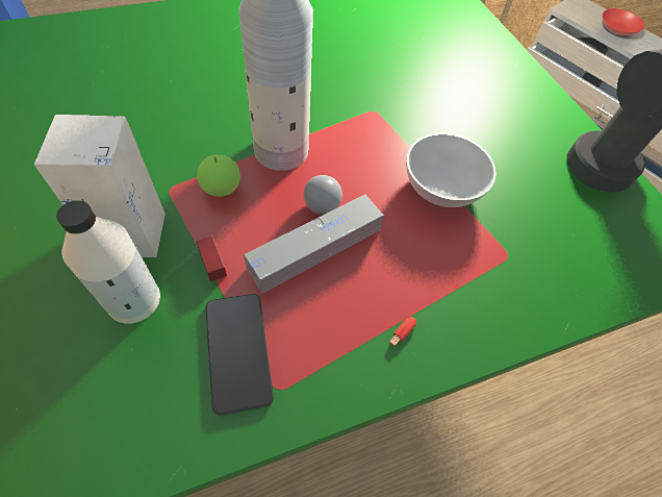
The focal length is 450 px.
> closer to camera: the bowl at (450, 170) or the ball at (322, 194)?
The ball, I think.
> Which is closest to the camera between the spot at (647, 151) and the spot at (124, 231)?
Looks like the spot at (124, 231).
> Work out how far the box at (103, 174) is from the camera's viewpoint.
The camera is 46.9 cm from the box at (103, 174).
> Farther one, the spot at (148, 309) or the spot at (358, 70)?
The spot at (358, 70) lies farther out.
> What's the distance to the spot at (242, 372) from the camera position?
It's roughly 52.7 cm from the lens.
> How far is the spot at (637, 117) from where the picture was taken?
The spot at (637, 117) sits about 62.2 cm away.
